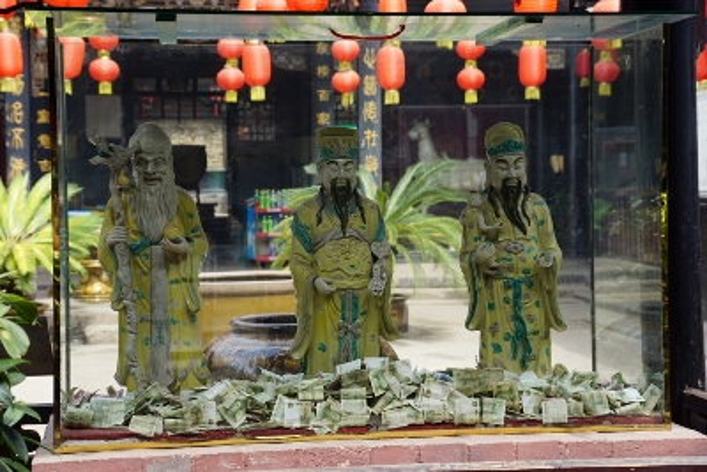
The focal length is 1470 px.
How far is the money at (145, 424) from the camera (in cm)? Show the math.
Edges: (128, 426), (163, 426)
True size ≈ 8.8 cm
Apparent size = 163 - 128 = 35 px
Depth = focal length × true size / apparent size = 1470 × 8.8 / 35 = 369.6 cm
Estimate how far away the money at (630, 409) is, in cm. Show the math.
Edges: (614, 409), (643, 408)
True size ≈ 7.7 cm
Apparent size = √((643 - 614)² + (409 - 408)²) = 29 px
Depth = focal length × true size / apparent size = 1470 × 7.7 / 29 = 390.3 cm
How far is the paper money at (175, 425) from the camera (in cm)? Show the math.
Edges: (163, 425), (191, 425)
True size ≈ 7.1 cm
Apparent size = 191 - 163 = 28 px
Depth = focal length × true size / apparent size = 1470 × 7.1 / 28 = 372.8 cm
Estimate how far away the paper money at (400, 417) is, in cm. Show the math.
Edges: (381, 420), (422, 413)
True size ≈ 10.8 cm
Apparent size = √((422 - 381)² + (420 - 413)²) = 42 px
Depth = focal length × true size / apparent size = 1470 × 10.8 / 42 = 378.0 cm
